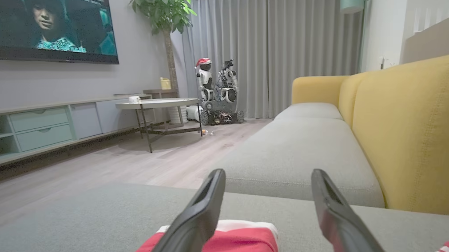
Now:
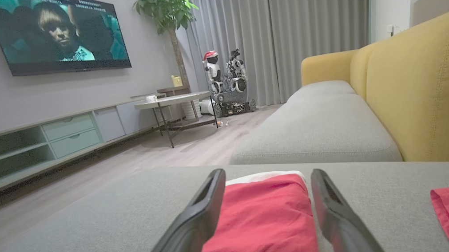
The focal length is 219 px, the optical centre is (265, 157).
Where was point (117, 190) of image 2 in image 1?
[65, 210]
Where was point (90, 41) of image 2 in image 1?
[77, 32]
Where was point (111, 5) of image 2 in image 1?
out of view
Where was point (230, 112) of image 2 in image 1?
[217, 121]
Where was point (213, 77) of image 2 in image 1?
[204, 84]
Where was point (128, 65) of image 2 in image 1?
[115, 62]
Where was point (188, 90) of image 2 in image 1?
[177, 94]
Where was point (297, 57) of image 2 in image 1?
[290, 75]
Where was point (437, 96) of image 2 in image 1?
[425, 143]
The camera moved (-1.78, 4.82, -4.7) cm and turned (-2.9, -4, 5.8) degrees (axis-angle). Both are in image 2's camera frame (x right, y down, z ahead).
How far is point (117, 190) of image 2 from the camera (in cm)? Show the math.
Match in image 1: (65, 210)
Lens distortion: too large to triangulate
Depth by eye: about 53.1 cm
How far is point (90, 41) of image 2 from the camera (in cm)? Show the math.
Match in image 1: (77, 32)
Lens distortion: too large to triangulate
Depth by eye: about 221.2 cm
